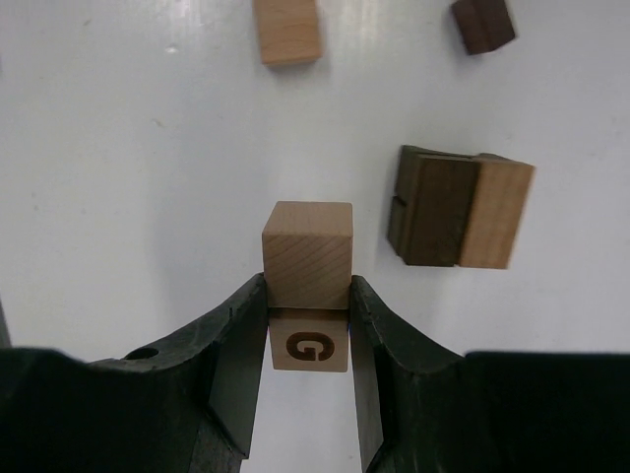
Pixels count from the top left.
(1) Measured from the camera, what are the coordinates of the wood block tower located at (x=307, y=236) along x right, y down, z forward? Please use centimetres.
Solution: (-0.5, 0.0, 12.5)
